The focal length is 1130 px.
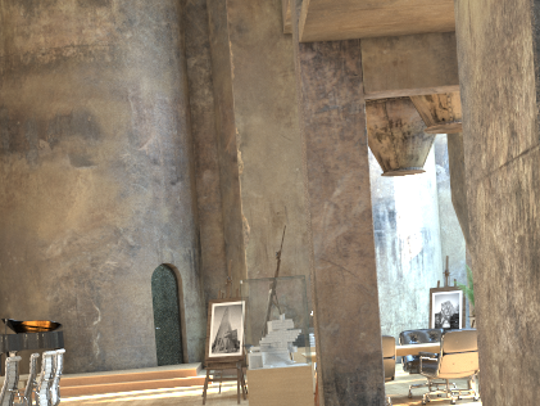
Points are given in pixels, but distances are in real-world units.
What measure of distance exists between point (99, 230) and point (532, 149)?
21478mm

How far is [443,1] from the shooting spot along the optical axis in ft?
34.0

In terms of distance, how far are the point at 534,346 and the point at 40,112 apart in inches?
871

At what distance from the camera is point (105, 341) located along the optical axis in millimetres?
24338

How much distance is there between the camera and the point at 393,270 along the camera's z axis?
24.9m

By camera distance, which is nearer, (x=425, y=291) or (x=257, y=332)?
(x=425, y=291)

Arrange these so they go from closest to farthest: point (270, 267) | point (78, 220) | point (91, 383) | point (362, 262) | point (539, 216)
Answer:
point (539, 216) < point (362, 262) < point (270, 267) < point (91, 383) < point (78, 220)

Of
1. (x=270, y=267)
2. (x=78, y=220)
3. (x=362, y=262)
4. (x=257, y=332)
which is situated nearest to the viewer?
(x=362, y=262)

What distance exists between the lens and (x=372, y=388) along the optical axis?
11.1m

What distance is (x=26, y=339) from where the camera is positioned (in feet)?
75.0

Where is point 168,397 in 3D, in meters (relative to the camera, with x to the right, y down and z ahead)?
(-1.70, 3.25, 18.66)

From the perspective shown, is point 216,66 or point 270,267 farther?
point 216,66

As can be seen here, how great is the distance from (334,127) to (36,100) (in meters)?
14.8

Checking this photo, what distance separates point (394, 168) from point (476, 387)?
5826mm

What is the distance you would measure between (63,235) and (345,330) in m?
14.4

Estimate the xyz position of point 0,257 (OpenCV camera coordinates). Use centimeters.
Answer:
(-606, 122, 2532)

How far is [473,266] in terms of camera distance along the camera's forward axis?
180 inches

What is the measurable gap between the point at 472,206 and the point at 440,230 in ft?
73.6

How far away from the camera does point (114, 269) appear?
24570 mm

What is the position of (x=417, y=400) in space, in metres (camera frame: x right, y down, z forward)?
(1.89, 2.52, 14.30)

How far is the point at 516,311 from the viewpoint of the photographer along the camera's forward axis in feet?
12.9

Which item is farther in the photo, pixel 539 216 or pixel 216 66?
pixel 216 66

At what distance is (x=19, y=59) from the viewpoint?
25.1m
